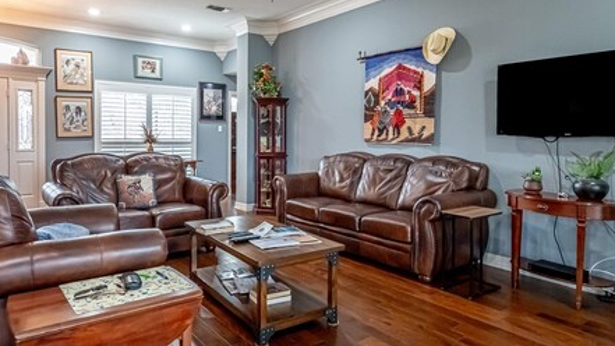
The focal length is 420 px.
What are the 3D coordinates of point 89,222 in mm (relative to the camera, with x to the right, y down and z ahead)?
(-1522, 345, 2808)

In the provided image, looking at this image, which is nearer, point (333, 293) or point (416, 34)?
point (333, 293)

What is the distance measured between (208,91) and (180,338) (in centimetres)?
619

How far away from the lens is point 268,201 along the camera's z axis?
609 centimetres

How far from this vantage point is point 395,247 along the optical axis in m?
3.66

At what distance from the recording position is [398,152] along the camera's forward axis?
4.83 m

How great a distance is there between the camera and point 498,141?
13.0ft

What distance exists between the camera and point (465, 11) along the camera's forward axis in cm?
409

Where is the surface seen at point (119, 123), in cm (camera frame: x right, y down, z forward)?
(-306, -80, 647)

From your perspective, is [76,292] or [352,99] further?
[352,99]

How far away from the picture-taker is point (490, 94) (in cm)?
399

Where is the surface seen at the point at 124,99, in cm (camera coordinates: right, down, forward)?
(-299, -120, 649)

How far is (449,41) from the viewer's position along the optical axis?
4.14 m

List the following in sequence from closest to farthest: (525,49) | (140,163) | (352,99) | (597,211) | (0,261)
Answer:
(0,261) < (597,211) < (525,49) < (140,163) < (352,99)

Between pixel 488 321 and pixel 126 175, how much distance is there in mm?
3472

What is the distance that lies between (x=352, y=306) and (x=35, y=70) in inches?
211

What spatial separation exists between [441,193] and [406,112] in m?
1.15

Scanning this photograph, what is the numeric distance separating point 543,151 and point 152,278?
3.27 m

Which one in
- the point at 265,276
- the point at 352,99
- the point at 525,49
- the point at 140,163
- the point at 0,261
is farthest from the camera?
the point at 352,99

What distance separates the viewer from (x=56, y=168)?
3.95 metres

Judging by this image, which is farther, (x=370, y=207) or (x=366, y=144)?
(x=366, y=144)

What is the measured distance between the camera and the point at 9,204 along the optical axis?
177 centimetres

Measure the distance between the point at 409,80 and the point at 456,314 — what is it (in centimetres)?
252
